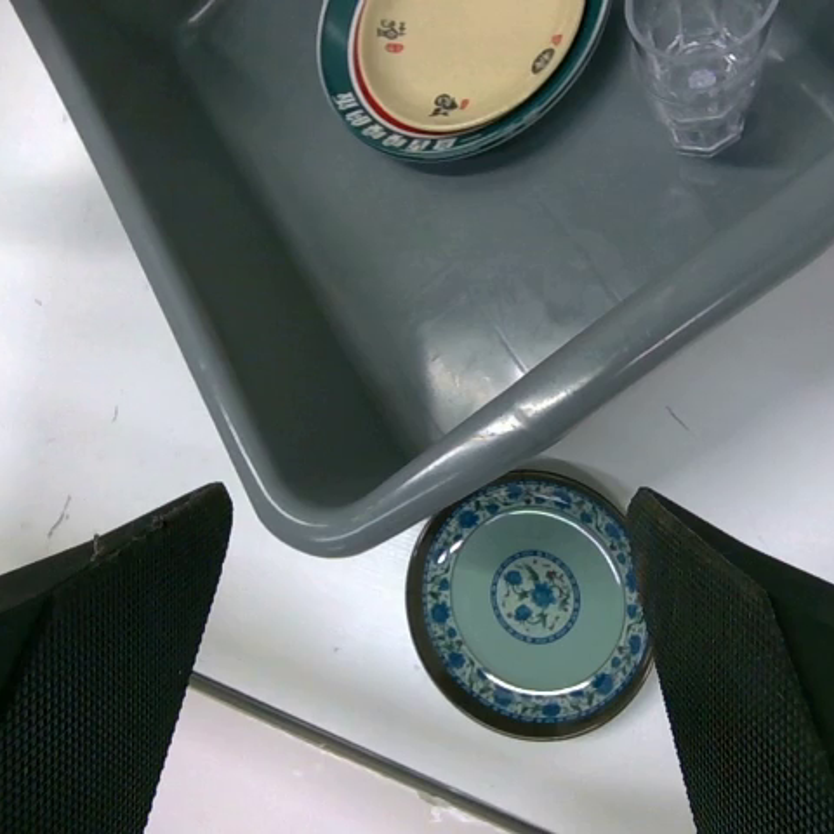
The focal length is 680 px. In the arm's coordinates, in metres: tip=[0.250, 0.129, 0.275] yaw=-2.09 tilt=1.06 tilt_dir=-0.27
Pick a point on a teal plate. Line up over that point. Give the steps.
Teal plate: at (525, 612)
Going straight down, the gripper lands at: (632, 504)
Gap right in the image ~ -0.063 m
Gap up in the image ~ -0.063 m
Image right, in the arm's axes = (cos(yaw), sin(yaw)) = (cos(-2.09), sin(-2.09)) = (-0.496, -0.868)
Image up, in the arm's axes = (-sin(yaw), cos(yaw)) = (0.868, -0.496)
Move = gap right * image right + gap up * image up = -0.063 * (-0.496, -0.868) + (-0.063) * (0.868, -0.496) = (-0.023, 0.086) m
Target = tip + move = (0.250, 0.129) + (-0.023, 0.086) = (0.227, 0.215) m
Length of the move = sqrt((-0.023)**2 + 0.086**2) = 0.089 m
Already lined up (within 0.02 m)? 0.089 >= 0.02, so no
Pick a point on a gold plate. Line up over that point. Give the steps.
Gold plate: at (447, 65)
Going straight down, the gripper lands at: (632, 504)
Gap right in the image ~ -0.106 m
Gap up in the image ~ 0.286 m
Image right, in the arm's axes = (cos(yaw), sin(yaw)) = (cos(-2.09), sin(-2.09)) = (-0.496, -0.868)
Image up, in the arm's axes = (-sin(yaw), cos(yaw)) = (0.868, -0.496)
Move = gap right * image right + gap up * image up = -0.106 * (-0.496, -0.868) + 0.286 * (0.868, -0.496) = (0.301, -0.050) m
Target = tip + move = (0.250, 0.129) + (0.301, -0.050) = (0.551, 0.079) m
Length of the move = sqrt(0.301**2 + (-0.050)**2) = 0.305 m
Already lined up (within 0.02 m)? 0.305 >= 0.02, so no
